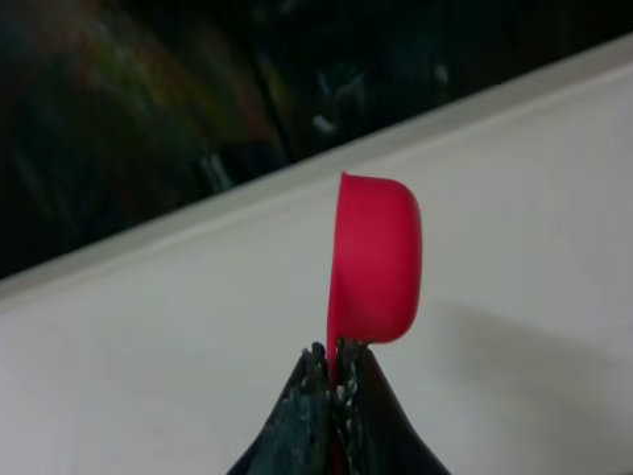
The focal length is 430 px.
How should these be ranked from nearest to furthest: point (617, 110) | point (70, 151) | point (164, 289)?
point (617, 110)
point (164, 289)
point (70, 151)

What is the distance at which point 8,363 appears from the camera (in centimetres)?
49.0

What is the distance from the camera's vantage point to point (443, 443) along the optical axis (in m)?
0.422

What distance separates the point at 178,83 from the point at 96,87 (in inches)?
16.51

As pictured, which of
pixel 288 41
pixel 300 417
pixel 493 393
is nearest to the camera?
pixel 300 417

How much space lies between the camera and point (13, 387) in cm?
49.9

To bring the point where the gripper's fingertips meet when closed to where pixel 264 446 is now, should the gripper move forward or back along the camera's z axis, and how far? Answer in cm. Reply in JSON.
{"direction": "back", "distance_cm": 3.1}

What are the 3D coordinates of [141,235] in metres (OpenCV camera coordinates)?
(-0.179, -0.002, 0.443)

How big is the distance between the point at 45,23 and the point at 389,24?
1450mm

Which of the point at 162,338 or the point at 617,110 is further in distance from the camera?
the point at 162,338

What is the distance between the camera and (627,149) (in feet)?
1.053

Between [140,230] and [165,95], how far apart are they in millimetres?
1318

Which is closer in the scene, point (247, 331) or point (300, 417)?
point (300, 417)

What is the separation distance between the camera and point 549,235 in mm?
348

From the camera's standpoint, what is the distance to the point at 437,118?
35.7cm

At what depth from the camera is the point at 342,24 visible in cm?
105.2

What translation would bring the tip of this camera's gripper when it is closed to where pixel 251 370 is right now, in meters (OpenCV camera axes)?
(-0.068, 0.100, 0.342)

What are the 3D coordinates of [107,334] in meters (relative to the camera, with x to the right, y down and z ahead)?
(-0.220, 0.102, 0.456)

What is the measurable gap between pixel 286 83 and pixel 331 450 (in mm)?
1283

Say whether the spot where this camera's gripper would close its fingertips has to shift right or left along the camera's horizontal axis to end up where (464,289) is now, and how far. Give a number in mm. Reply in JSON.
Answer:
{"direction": "right", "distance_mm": 129}

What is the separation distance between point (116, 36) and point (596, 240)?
1.738 m

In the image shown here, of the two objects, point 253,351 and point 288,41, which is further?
point 288,41

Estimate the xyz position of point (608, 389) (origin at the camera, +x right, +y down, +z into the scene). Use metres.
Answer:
(0.264, 0.137, 0.376)

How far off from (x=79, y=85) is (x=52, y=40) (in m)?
0.180

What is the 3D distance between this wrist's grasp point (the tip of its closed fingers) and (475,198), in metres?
0.295

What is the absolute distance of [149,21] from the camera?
4.889 feet

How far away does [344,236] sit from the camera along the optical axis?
0.106 meters
